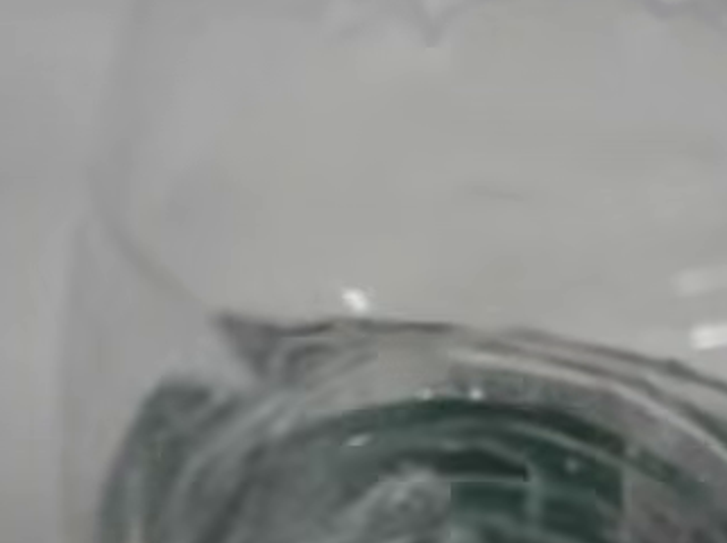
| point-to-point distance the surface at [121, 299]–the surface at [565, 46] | 0.259 metres |
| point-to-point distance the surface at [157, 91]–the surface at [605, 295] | 0.185 metres |
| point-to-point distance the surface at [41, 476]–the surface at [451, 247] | 0.141 metres |
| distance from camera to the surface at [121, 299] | 0.291 metres |
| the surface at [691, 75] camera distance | 0.456 metres |
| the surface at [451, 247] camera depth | 0.328 metres |
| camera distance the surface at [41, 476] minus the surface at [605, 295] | -0.078 metres |
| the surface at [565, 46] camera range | 0.475 metres |
